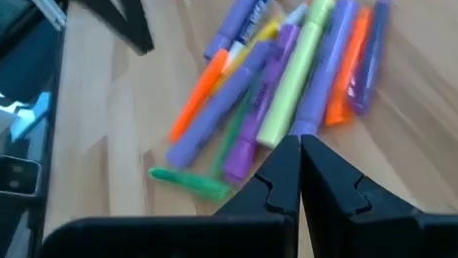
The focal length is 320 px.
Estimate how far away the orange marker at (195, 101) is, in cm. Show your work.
True size ≈ 8.6 cm
Opposite edges: (173, 141), (224, 51)
Size in the image = √((224 - 173)² + (141 - 51)²) = 103 px
Distance = focal length · true size / size in the image = 320 · 8.6 / 103 = 26.7 cm
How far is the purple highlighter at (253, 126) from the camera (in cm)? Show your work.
True size ≈ 12.0 cm
Opposite edges: (230, 182), (295, 26)
Size in the image = √((295 - 230)² + (182 - 26)²) = 169 px
Distance = focal length · true size / size in the image = 320 · 12.0 / 169 = 22.7 cm
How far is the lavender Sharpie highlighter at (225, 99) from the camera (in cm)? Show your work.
True size ≈ 12.0 cm
Opposite edges: (173, 165), (272, 41)
Size in the image = √((272 - 173)² + (165 - 41)²) = 159 px
Distance = focal length · true size / size in the image = 320 · 12.0 / 159 = 24.2 cm
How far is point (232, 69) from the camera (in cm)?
25.9
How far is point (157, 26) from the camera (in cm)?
38.0
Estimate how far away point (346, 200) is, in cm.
6.3
